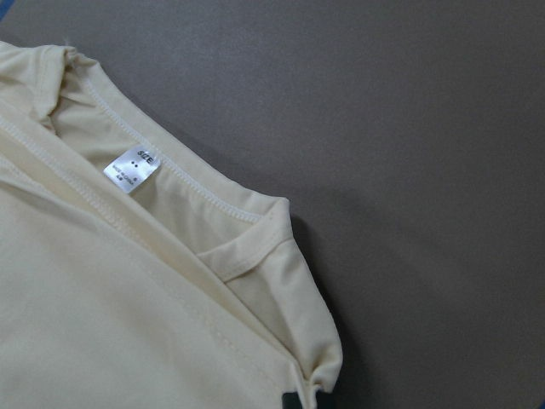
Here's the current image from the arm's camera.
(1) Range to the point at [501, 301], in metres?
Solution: Maybe 0.173 metres.
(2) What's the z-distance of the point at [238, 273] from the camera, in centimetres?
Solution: Close to 19.2 centimetres.
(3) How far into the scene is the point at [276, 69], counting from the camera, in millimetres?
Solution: It's 219 millimetres away.
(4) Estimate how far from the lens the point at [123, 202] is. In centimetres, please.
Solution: It's about 21.0 centimetres away.
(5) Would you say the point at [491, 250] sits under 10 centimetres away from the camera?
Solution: Nope.
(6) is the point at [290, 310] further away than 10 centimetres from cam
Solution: Yep.
